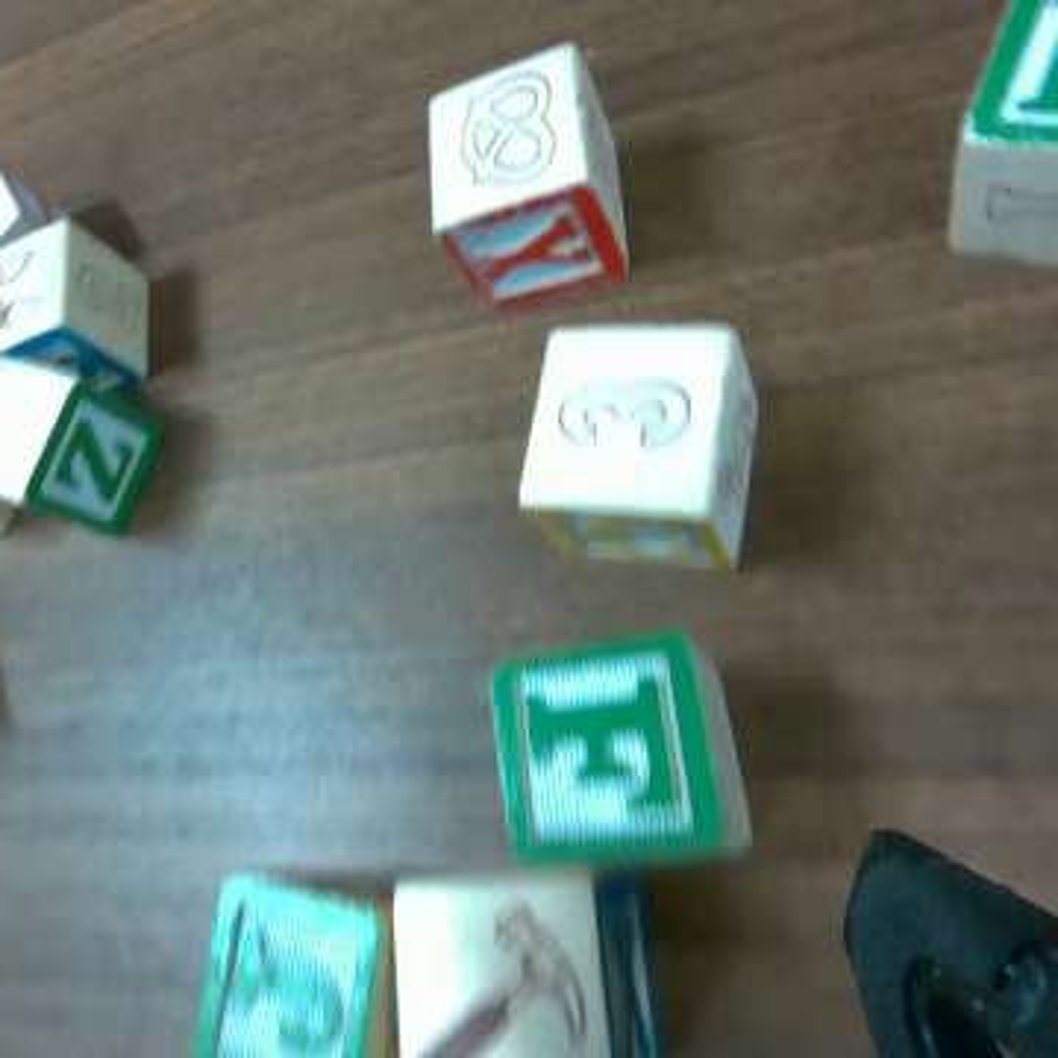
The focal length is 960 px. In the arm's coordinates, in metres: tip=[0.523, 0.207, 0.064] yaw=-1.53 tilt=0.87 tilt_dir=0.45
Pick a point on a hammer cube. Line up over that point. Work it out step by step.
Hammer cube: at (495, 965)
Going straight down, the gripper lands at: (524, 877)
Error right in the image: about -0.005 m
Error up in the image: about -0.012 m
Image right, in the arm's axes = (cos(yaw), sin(yaw)) = (cos(-1.53), sin(-1.53)) = (0.041, -0.999)
Image up, in the arm's axes = (-sin(yaw), cos(yaw)) = (0.999, 0.041)
Move = error right * image right + error up * image up = -0.005 * (0.041, -0.999) + (-0.012) * (0.999, 0.041) = (-0.012, 0.005) m
New position = tip + move = (0.523, 0.207) + (-0.012, 0.005) = (0.511, 0.212) m
Length of the move = sqrt((-0.012)^2 + 0.005^2) = 0.013 m
Lined up before moving (within 0.02 m)? 0.013 < 0.02, so yes
